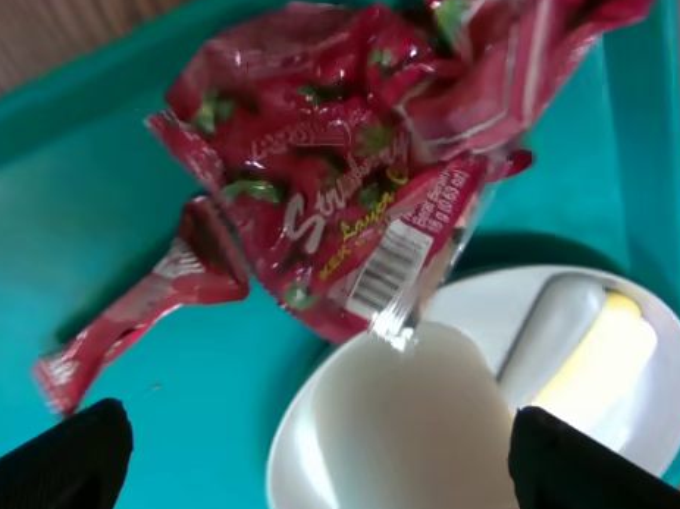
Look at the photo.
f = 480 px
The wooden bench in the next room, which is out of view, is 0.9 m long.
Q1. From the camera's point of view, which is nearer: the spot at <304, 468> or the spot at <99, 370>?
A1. spot at <99, 370>

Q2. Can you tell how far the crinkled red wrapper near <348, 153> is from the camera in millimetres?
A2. 119

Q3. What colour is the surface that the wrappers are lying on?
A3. It is teal green.

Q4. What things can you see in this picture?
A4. Red wrappers, a white dish, a pale yellow piece, a tray, dark gripper fingers

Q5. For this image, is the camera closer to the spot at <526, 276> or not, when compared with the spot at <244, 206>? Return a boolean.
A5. false

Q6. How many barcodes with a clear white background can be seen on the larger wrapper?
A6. One

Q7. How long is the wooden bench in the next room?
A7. The wooden bench in the next room is 0.9 m long.

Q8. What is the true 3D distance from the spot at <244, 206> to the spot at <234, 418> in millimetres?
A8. 115

